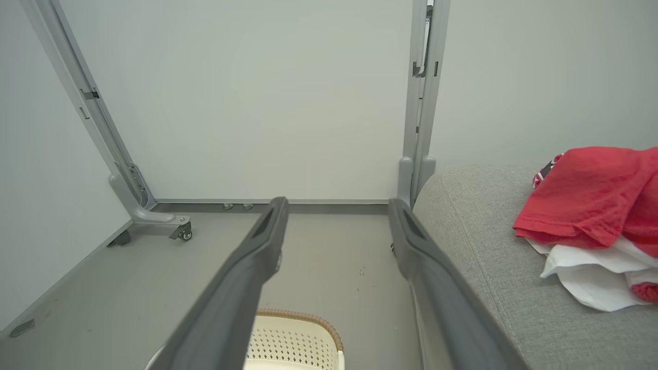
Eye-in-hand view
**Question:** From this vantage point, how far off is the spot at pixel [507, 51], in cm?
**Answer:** approx. 60.2 centimetres

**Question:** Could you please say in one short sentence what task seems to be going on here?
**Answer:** A gripper seems to be getting ready to move clothes into a laundry basket.

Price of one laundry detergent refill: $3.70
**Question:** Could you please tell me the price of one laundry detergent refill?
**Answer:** $3.70

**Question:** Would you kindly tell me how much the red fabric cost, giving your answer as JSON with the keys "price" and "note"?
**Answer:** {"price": null, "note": "The photo does not show what the red fabric cost."}

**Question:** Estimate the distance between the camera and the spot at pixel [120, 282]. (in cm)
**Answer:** approx. 75.1 centimetres

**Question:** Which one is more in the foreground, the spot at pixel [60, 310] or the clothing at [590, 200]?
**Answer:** the clothing at [590, 200]

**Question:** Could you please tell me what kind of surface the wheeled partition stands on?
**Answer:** A plain grey floor

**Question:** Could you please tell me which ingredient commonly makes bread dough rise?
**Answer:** Yeast

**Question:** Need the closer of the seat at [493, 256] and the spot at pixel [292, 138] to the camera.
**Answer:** the seat at [493, 256]

